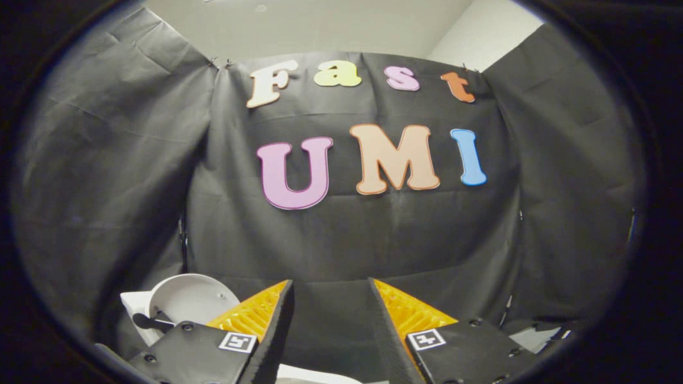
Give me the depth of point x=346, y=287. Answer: 65.6 cm.
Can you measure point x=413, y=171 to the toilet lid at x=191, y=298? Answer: That's roughly 83.5 cm.
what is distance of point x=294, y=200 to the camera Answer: The depth is 72.0 cm.
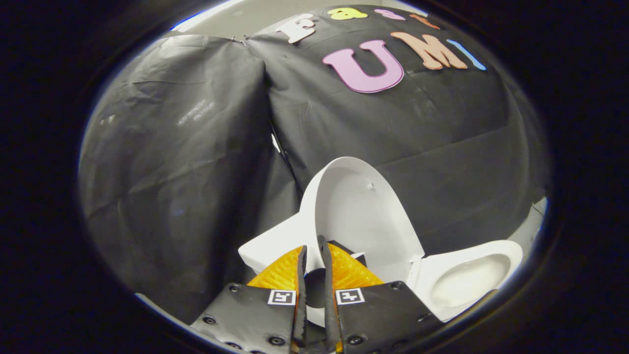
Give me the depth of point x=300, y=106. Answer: 58.0 cm.
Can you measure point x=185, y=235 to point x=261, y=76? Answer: That's roughly 72.1 cm.
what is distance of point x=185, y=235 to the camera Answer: The depth is 24.7 cm.
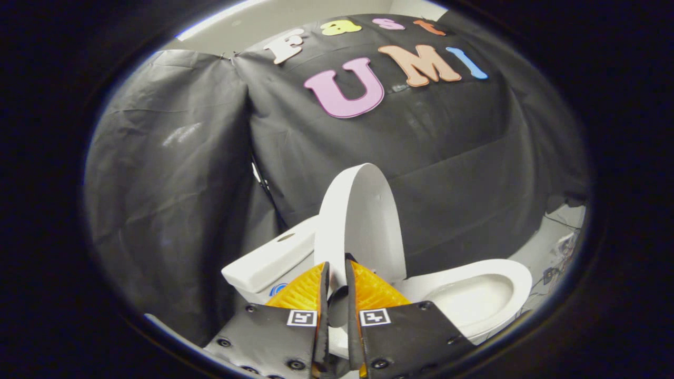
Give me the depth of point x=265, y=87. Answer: 59.8 cm.
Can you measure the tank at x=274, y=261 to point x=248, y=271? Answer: That's roughly 4.4 cm.
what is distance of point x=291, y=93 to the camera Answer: The depth is 59.5 cm.
